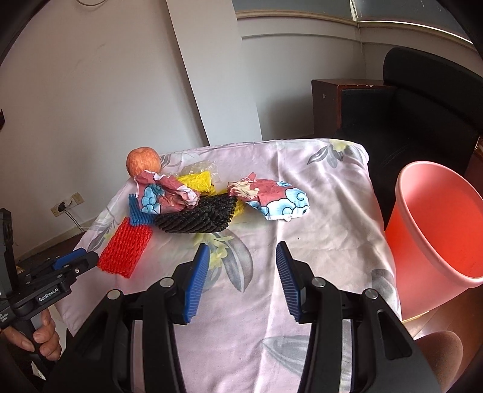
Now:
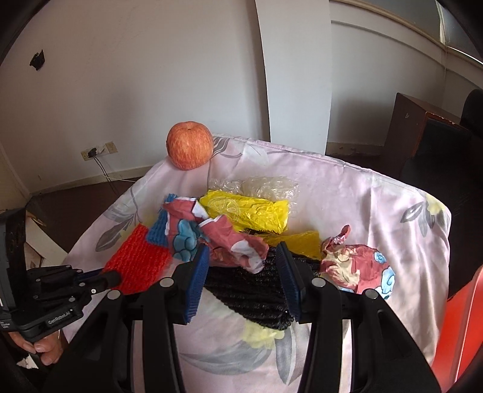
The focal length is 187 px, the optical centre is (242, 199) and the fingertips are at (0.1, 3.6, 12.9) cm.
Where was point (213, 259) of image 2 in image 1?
[167, 206]
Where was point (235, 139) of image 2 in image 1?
[175, 153]
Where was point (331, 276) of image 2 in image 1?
[236, 195]
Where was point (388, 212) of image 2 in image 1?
[295, 162]
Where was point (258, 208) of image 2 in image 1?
[191, 179]
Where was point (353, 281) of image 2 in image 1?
[253, 193]
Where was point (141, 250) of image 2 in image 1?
[128, 231]
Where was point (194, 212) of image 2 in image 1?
[154, 177]
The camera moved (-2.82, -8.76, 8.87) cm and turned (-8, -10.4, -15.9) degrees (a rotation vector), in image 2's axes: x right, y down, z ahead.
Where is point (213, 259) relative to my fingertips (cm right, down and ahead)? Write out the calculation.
In image 1: (167, 206)
Lens distortion: small
Corrected for the turn = (167, 206) rotated by (8, 10.4, 15.9) degrees = (208, 165)
Disparity in y = 165 - 259 = -94 px
Pixels from centre = 165 - 199 = -34 px
Depth = (focal length * move down - pixels from centre * move ahead) / disparity = (187 * (-8.76) - (-34) * 8.87) / (-94) = (-1638.12 - (-301.58)) / (-94) = -1336.54 / (-94) = 14.2 cm
Right of the camera: about -2.3 cm
Down from the camera: about 4.9 cm
From the fingertips = (right, down, depth) - fingertips = (-2.3, 4.9, 14.2) - (0.1, 3.6, 12.9) = (-2.4, 1.3, 1.3) cm
Is that point where the fingertips would close? maybe
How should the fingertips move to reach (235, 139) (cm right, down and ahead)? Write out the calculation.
In image 1: (175, 153)
Lens distortion: too large to triangulate
Estimated depth: about 32.2 cm
Right of the camera: about -1.3 cm
Down from the camera: about -10.7 cm
From the fingertips = (right, down, depth) - fingertips = (-1.3, -10.7, 32.2) - (0.1, 3.6, 12.9) = (-1.4, -14.3, 19.3) cm
Is that point where the fingertips would close? no
